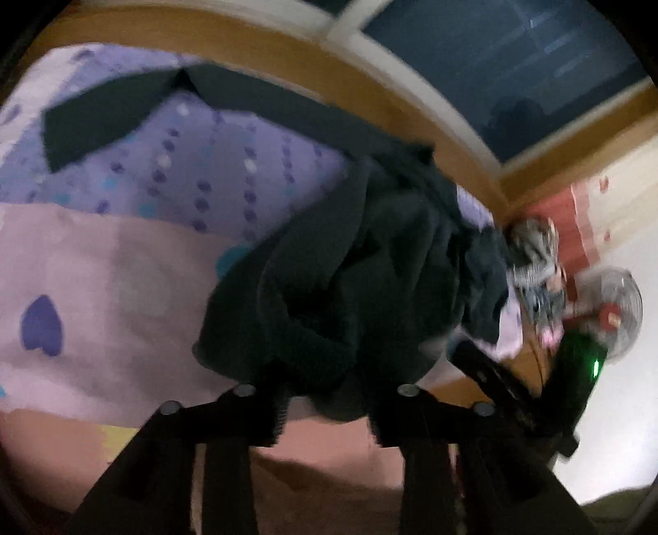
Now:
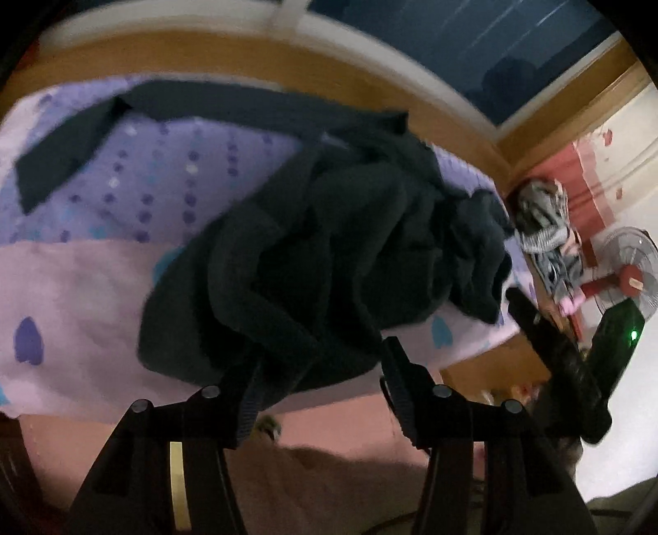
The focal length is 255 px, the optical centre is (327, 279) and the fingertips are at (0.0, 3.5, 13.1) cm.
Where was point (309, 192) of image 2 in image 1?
[366, 216]
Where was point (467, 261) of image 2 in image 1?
[477, 288]
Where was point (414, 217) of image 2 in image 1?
[436, 246]
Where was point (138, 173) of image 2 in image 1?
[192, 156]
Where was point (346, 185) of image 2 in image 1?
[395, 212]
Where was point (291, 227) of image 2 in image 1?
[351, 246]
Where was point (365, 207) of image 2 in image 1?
[405, 234]
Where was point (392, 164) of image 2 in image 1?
[421, 194]
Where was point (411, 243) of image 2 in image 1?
[435, 269]
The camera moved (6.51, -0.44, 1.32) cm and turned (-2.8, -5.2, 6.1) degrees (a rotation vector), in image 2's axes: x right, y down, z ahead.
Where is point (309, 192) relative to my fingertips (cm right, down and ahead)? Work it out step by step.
Same point in image 1: (366, 216)
Lens distortion: small
Without the rotation = (366, 216) rotated by (2.8, 5.2, -6.1) degrees = (383, 196)
Shift in x = 383 − 309 = 74 px
Pixels from centre = 383 − 327 = 56 px
Depth = (focal length × move right − pixels from centre × move ahead) ÷ shift = (255 × 6.51 − 56 × 1.32) ÷ 74 = (1660.05 − 73.92) ÷ 74 = 1586.13 ÷ 74 = 21.4 cm
Right of the camera ≈ -1.5 cm
Down from the camera ≈ -7.6 cm
Offset = (right, down, depth) − fingertips = (-1.5, -7.6, 21.4) − (0.0, 3.5, 13.1) = (-1.5, -11.1, 8.3) cm
Would the fingertips close on that exact spot? no
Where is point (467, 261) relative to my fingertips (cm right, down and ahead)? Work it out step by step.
Same point in image 1: (477, 288)
Lens distortion: too large to triangulate
Depth by eye ≈ 29.0 cm
Right of the camera ≈ 18.0 cm
Down from the camera ≈ -2.3 cm
Offset = (right, down, depth) − fingertips = (18.0, -2.3, 29.0) − (0.0, 3.5, 13.1) = (18.0, -5.8, 15.9) cm
Would the fingertips close on that exact spot? no
